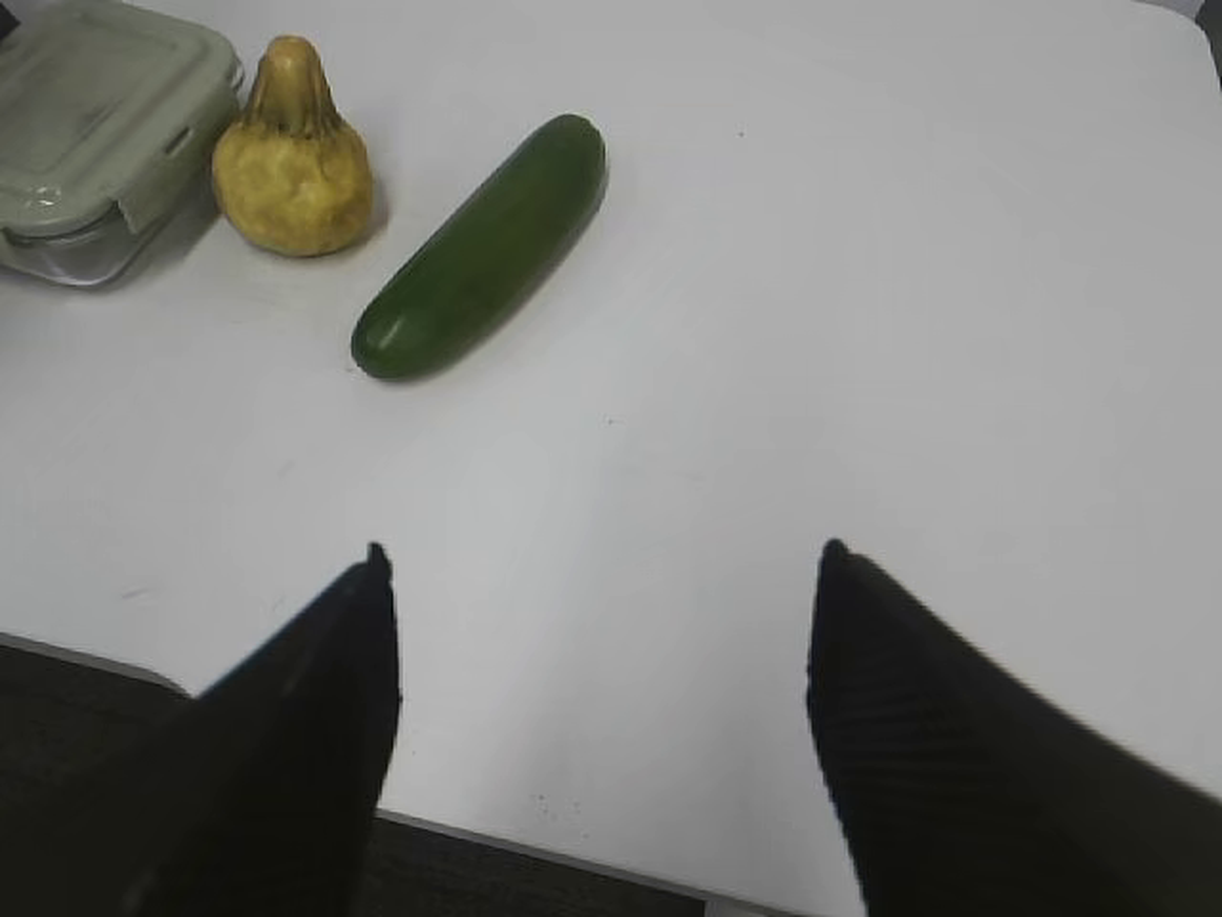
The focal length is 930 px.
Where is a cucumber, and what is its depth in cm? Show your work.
Location: (480, 243)
Opposite edges: (448, 218), (528, 296)
Apparent size = √((528 - 448)² + (296 - 218)²) = 112 px
Actual size ≈ 4.9 cm
Depth = focal length × actual size / apparent size = 930 × 4.9 / 112 = 40.7 cm
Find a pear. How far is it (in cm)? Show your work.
Location: (293, 153)
Opposite edges: (214, 193), (348, 124)
Apparent size = √((348 - 214)² + (193 - 124)²) = 151 px
Actual size ≈ 6.5 cm
Depth = focal length × actual size / apparent size = 930 × 6.5 / 151 = 40.0 cm
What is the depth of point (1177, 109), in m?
0.578
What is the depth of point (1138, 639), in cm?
37.5
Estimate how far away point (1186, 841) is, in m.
0.064
